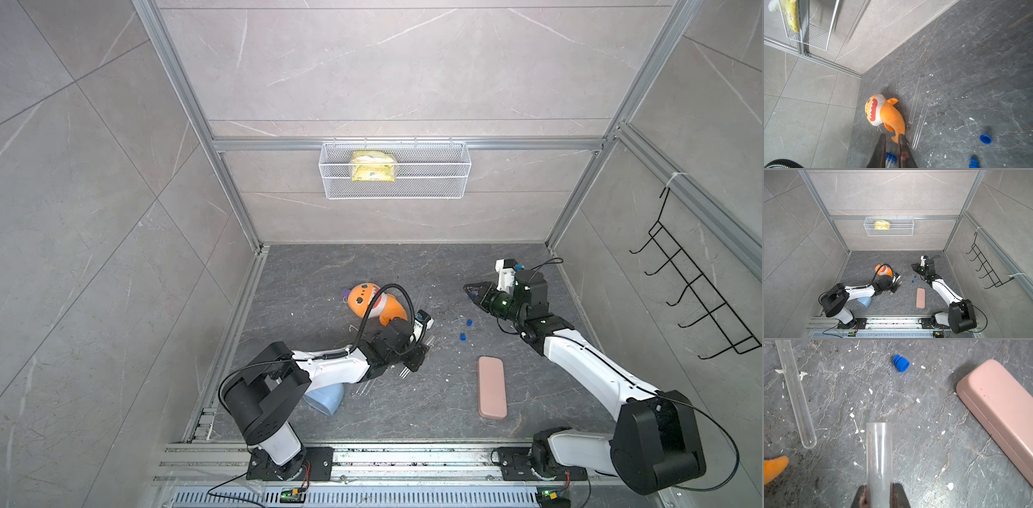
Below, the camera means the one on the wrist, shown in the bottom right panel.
1. Distance from camera: which is greater, pixel (974, 457) or pixel (773, 422)?
pixel (974, 457)
2. Can you tell how far pixel (922, 465) is from the camera, in m? Leave out the unit.
0.186
3. How far is pixel (813, 488) from me, looking through this camera, in m? Leave out the unit.
0.147
4. distance from camera to pixel (861, 367), in m? Leave out the unit.
0.194
5. Find the depth of pixel (974, 374). In m, please. Leave out the unit.
0.208
6. From where this photo was taken, how far away is pixel (821, 498), in m? Leave out the unit.
0.148
